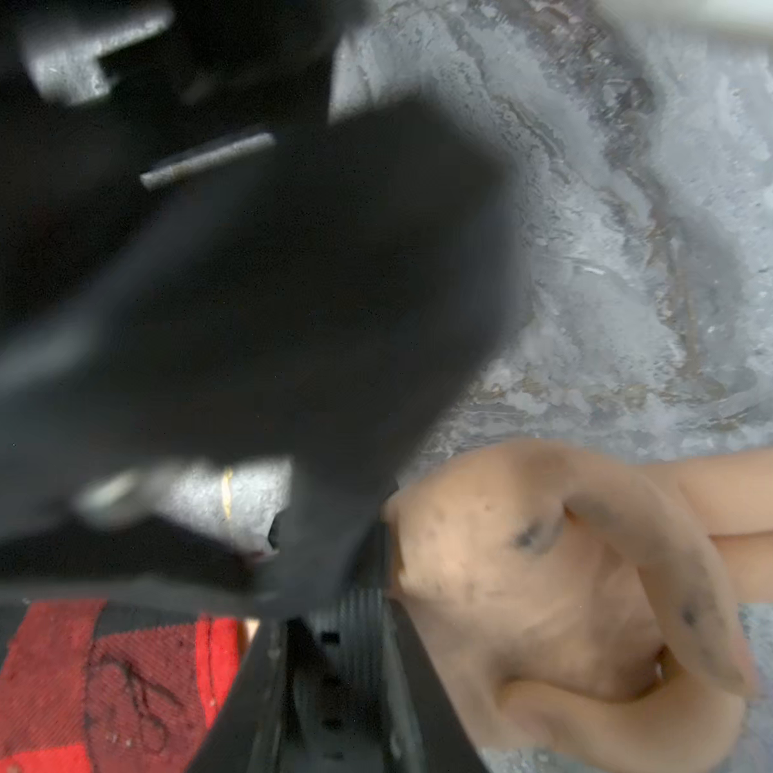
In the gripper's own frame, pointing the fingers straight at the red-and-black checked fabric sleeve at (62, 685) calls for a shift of 7.9 centimeters to the left and 4.0 centimeters down.
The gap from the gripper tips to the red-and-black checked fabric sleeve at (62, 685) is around 8.9 centimeters.
